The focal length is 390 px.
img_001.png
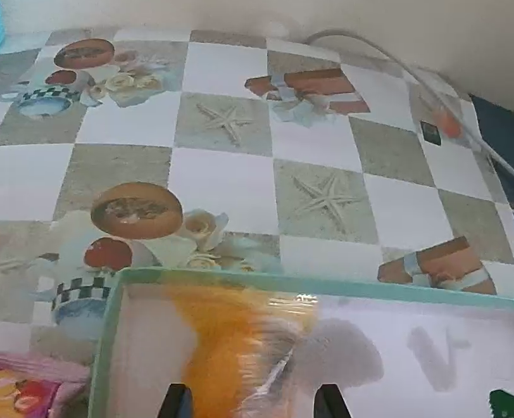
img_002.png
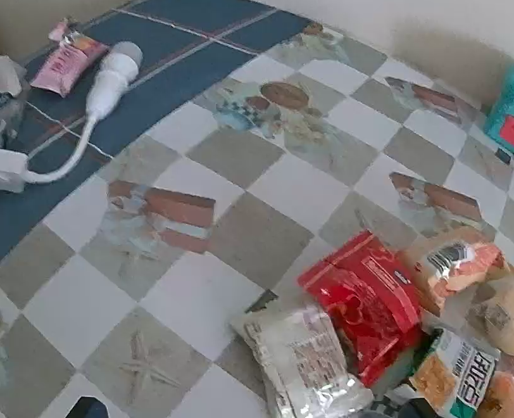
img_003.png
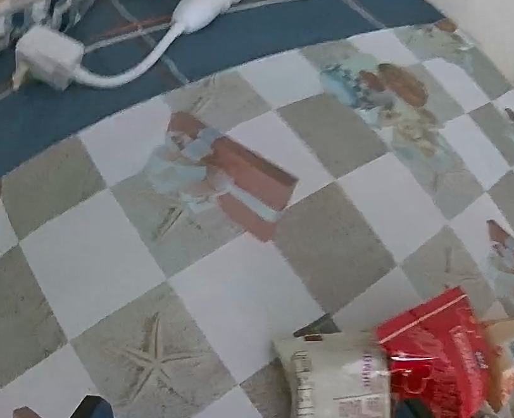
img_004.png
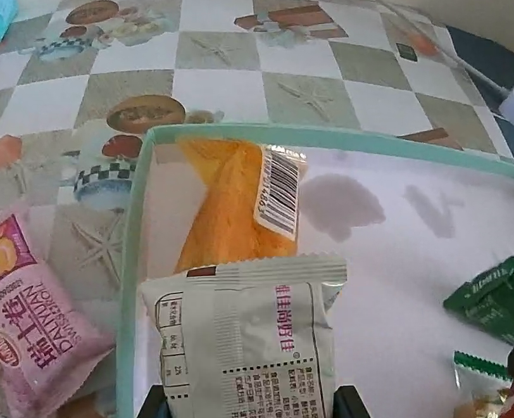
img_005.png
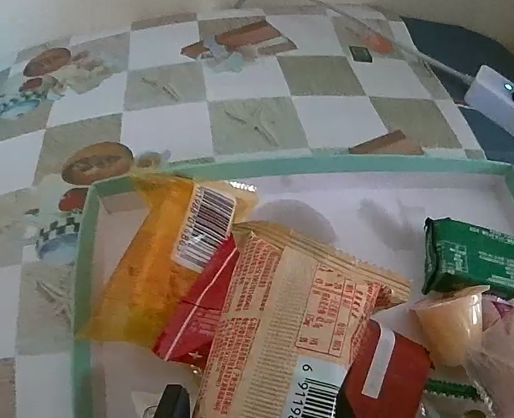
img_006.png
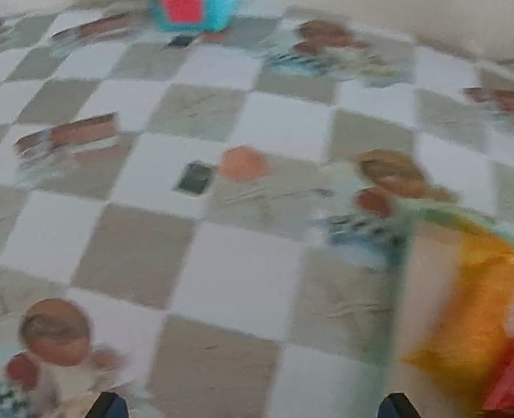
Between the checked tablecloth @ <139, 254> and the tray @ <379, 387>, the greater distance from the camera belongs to the checked tablecloth.
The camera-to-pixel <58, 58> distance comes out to 13.7 inches.
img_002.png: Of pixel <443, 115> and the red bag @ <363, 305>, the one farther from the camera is pixel <443, 115>.
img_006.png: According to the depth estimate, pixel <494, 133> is 11.6 inches from the camera.
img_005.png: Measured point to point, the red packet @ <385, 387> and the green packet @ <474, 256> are 3.9 inches apart.
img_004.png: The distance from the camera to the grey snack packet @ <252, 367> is 3.9 inches.
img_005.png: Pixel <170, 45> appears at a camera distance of 13.6 inches.
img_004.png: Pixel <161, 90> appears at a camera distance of 10.7 inches.
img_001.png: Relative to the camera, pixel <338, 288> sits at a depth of 7.6 inches.
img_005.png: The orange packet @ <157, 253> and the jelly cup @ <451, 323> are 5.9 inches apart.
